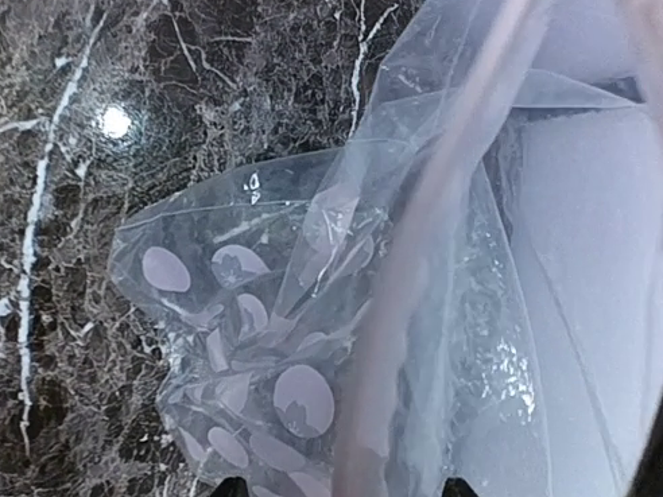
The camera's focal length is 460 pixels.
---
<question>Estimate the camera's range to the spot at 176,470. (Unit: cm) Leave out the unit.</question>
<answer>27.7</answer>
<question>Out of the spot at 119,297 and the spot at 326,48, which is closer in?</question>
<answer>spot at 119,297</answer>
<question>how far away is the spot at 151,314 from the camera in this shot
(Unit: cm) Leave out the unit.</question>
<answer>27.5</answer>
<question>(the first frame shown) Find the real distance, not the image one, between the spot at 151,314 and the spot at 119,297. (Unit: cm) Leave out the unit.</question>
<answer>2.4</answer>
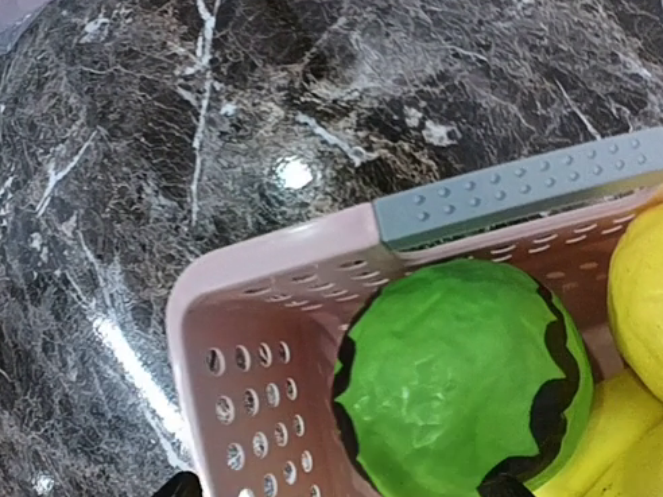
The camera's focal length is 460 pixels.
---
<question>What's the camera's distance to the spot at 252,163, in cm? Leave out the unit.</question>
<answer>22.0</answer>
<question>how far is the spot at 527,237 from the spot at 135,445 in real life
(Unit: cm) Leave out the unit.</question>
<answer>21.6</answer>
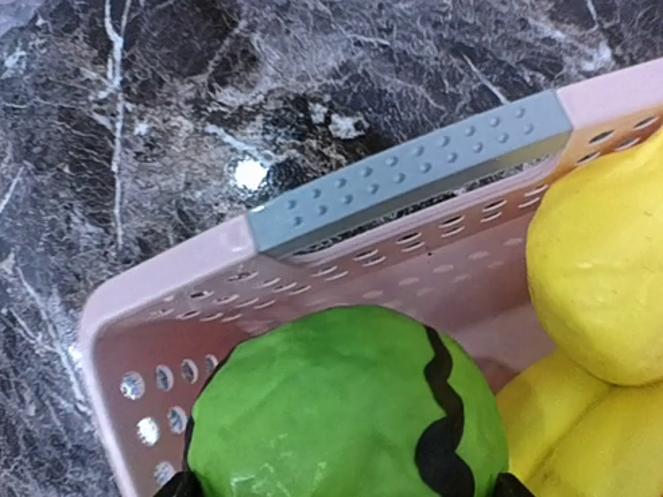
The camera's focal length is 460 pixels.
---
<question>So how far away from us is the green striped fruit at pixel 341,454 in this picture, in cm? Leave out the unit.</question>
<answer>7.6</answer>
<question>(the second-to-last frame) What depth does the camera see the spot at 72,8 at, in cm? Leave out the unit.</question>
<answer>29.9</answer>
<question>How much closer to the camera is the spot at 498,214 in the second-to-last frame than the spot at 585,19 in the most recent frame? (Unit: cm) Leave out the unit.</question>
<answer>6.8</answer>
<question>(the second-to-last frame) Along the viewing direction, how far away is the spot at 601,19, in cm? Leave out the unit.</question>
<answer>17.9</answer>
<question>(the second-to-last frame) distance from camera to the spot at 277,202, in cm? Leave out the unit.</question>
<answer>21.3</answer>
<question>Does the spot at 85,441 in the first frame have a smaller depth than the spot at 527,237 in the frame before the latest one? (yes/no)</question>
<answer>no</answer>
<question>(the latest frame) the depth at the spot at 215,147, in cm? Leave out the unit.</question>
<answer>20.9</answer>
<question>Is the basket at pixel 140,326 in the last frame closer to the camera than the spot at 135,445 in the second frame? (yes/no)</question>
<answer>yes</answer>
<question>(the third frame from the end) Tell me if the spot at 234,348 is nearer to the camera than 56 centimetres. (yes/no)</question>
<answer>yes</answer>
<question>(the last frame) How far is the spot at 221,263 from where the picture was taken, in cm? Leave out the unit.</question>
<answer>10.9</answer>
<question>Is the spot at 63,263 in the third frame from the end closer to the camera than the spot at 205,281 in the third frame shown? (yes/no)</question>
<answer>no</answer>
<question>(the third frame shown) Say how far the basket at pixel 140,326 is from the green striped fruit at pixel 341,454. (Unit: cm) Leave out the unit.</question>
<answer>8.2</answer>
